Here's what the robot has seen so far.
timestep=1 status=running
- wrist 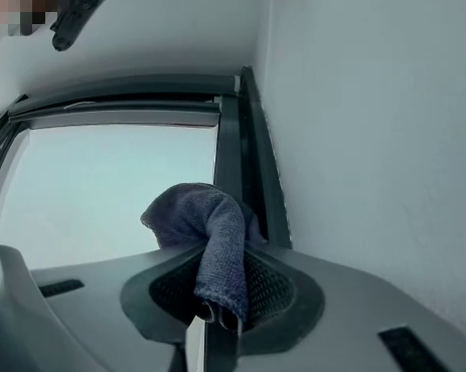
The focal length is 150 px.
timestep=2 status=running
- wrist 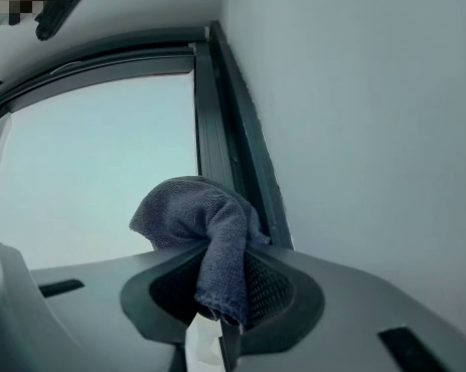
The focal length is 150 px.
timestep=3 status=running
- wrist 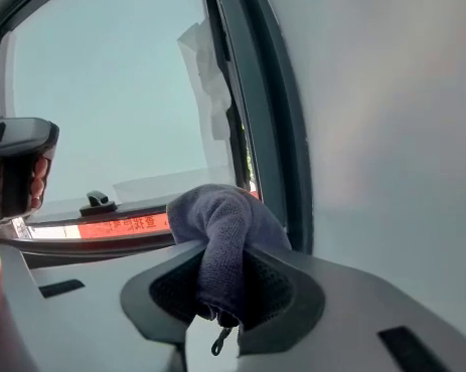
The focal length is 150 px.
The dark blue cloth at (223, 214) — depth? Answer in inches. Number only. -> 4.0
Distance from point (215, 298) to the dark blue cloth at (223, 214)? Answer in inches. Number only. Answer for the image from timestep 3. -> 2.1
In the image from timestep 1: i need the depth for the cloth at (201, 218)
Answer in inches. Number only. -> 4.3
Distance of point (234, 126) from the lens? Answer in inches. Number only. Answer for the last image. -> 12.3
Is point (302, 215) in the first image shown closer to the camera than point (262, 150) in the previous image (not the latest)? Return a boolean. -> true
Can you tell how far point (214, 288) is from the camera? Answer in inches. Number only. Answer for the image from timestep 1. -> 3.2
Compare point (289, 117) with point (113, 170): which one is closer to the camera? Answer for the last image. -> point (289, 117)
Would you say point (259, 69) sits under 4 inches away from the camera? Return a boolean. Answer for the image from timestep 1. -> false
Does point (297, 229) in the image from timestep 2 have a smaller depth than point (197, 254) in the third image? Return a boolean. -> false
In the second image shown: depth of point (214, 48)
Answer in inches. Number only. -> 9.2
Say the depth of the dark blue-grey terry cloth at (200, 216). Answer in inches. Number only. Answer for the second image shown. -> 4.2
